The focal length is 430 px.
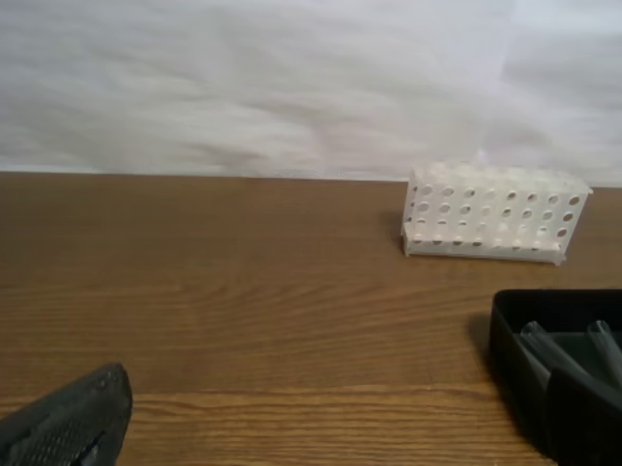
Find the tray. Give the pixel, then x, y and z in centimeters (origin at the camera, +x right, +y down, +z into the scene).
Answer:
[515, 351], at (14.8, 8.6, 29.8)

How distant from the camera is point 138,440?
27.1 centimetres

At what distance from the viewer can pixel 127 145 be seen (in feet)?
1.994

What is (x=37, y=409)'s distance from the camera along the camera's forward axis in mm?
77

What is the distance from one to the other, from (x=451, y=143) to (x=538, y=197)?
0.200m

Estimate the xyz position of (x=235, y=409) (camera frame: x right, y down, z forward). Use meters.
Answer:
(-0.051, 0.120, 0.292)

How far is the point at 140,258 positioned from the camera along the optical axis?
447mm

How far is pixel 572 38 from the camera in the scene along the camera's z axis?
0.549 meters

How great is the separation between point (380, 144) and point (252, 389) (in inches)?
16.35

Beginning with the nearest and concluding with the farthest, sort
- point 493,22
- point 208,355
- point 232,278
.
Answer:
point 208,355 → point 232,278 → point 493,22

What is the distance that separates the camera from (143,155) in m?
0.615

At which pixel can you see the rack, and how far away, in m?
(493, 212), 0.451 m

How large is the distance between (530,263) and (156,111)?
510 mm

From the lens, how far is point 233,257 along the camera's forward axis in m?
0.455

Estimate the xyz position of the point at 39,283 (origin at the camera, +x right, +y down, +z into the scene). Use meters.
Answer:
(-0.251, 0.047, 0.406)

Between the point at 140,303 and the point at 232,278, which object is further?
the point at 232,278

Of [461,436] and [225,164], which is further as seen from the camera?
[225,164]

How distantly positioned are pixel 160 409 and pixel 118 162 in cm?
43.2

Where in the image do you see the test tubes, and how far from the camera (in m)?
(612,361), 0.330 m

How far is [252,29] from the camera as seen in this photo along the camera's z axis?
532 millimetres
